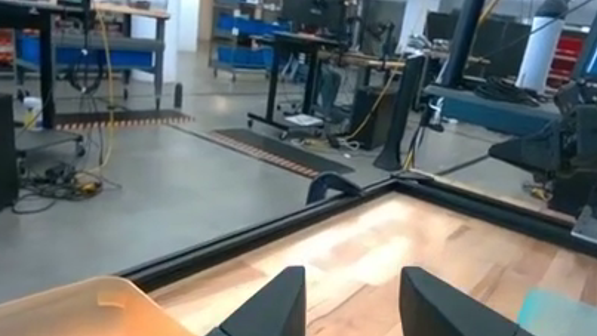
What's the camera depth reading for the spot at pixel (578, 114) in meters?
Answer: about 0.51 m
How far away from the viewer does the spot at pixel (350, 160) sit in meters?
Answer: about 4.21 m
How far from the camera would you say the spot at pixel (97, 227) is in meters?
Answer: about 2.37 m
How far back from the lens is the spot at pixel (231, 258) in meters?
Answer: about 0.51 m
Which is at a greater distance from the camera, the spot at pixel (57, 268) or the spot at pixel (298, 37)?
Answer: the spot at pixel (298, 37)
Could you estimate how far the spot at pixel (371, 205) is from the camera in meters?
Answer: about 0.73 m
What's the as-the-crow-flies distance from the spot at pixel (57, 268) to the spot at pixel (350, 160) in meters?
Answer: about 2.71 m
